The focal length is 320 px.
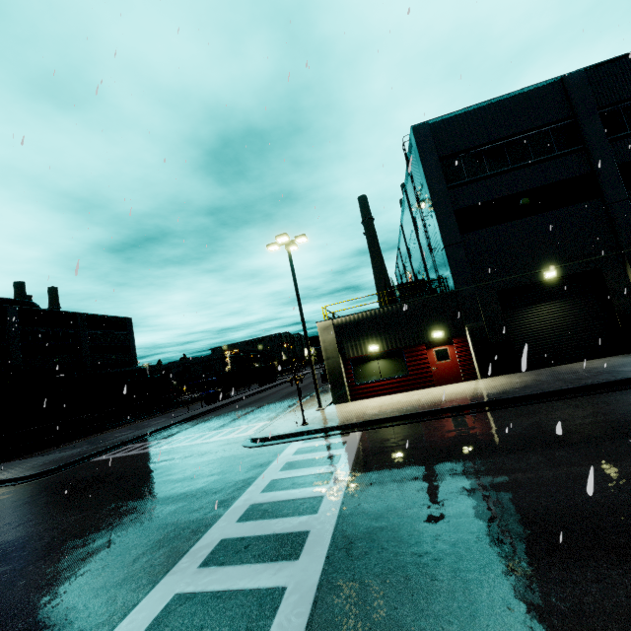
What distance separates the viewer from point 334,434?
12469 millimetres

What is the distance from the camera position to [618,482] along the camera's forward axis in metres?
5.43

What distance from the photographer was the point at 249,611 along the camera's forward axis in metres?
4.25

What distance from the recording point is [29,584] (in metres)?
6.14

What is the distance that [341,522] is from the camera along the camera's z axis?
6020 mm

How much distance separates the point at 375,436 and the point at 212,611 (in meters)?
7.70

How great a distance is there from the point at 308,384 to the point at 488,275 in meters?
28.4

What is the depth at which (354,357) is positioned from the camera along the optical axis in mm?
18391

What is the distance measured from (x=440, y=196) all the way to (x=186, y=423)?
25157 millimetres

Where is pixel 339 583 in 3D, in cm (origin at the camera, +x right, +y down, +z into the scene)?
(34, 376, 443)

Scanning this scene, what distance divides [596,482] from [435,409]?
21.6 ft

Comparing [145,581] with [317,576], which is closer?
[317,576]

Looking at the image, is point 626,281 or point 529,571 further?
point 626,281

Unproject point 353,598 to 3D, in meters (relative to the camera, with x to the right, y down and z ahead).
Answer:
(0.49, 3.68, 4.10)

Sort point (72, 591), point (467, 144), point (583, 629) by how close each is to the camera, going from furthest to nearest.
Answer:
point (467, 144), point (72, 591), point (583, 629)

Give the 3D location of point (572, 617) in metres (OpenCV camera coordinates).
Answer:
(2.66, 3.12, 3.26)

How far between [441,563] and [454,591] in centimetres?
51

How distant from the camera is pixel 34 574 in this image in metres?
6.48

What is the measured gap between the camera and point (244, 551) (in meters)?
5.71

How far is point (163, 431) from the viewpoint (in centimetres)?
2420

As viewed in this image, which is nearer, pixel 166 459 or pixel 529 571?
pixel 529 571

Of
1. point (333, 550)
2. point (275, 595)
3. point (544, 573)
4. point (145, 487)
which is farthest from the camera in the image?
point (145, 487)

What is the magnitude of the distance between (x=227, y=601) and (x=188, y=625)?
526mm
